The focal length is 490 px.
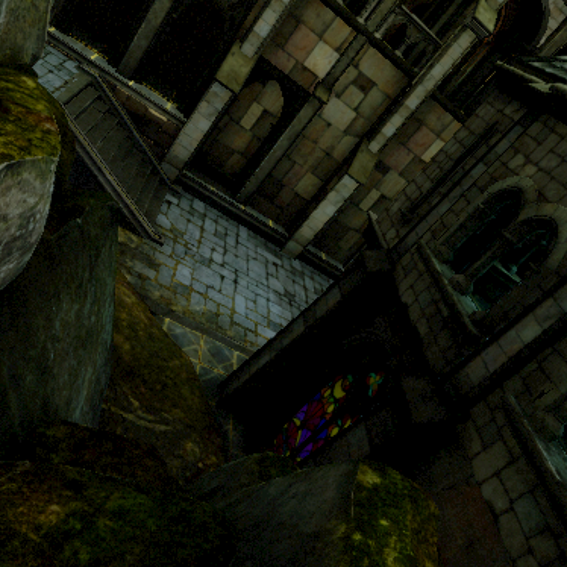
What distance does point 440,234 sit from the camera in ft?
29.1

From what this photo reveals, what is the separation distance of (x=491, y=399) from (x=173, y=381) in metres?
6.93

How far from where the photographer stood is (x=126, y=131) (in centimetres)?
1697

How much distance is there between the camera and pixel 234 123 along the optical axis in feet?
60.6

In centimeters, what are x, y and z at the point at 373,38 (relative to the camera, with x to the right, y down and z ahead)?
(324, -879, 1671)

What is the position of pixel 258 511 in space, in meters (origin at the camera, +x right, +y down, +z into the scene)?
(-0.18, 1.66, 3.69)

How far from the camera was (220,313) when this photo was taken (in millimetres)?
14954

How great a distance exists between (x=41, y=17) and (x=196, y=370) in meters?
9.32

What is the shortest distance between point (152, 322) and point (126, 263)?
2550 mm

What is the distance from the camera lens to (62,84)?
1445cm

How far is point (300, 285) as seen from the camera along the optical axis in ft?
64.4

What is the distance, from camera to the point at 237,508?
13.3 feet

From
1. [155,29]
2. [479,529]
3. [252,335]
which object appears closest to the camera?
[479,529]

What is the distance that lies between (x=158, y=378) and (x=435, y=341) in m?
5.93

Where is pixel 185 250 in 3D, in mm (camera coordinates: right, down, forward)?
(-3215, -1132, 16176)

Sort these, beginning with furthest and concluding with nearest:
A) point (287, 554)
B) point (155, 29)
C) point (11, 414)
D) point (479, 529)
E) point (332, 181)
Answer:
point (332, 181) → point (155, 29) → point (479, 529) → point (11, 414) → point (287, 554)

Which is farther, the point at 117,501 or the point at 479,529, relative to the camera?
the point at 479,529

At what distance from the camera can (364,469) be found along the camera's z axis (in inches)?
131

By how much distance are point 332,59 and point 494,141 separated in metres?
10.2

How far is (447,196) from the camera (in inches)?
366

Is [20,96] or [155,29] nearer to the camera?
[20,96]

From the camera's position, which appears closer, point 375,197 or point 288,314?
point 288,314

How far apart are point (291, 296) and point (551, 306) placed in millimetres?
12860
